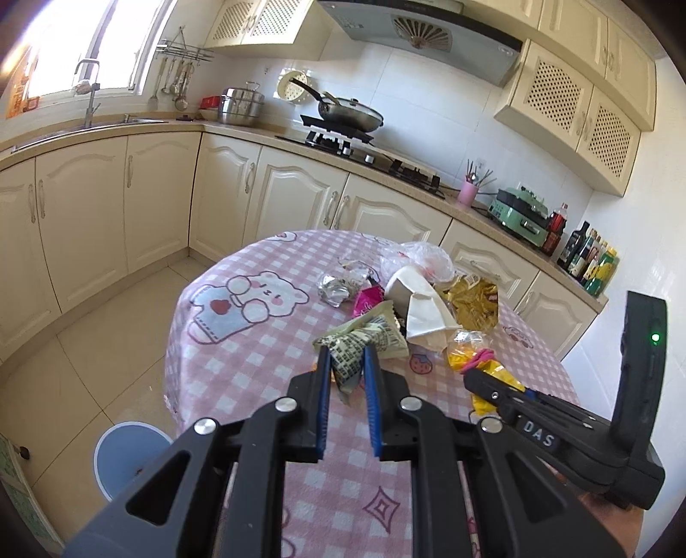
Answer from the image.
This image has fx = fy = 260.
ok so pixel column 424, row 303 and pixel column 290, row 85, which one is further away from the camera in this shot pixel column 290, row 85
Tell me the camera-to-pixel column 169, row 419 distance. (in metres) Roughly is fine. roughly 0.67 meters
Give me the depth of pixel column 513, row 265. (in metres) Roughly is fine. roughly 0.85 meters
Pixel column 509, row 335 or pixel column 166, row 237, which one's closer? pixel column 509, row 335
